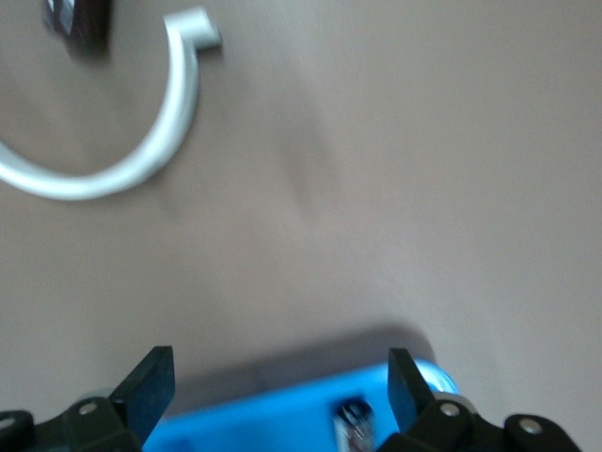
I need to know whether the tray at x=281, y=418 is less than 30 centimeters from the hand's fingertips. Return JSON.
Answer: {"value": true}
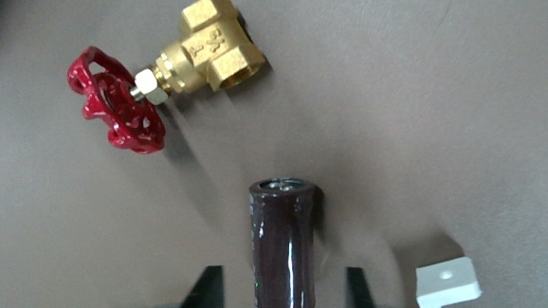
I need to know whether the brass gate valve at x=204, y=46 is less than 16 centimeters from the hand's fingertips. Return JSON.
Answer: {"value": true}
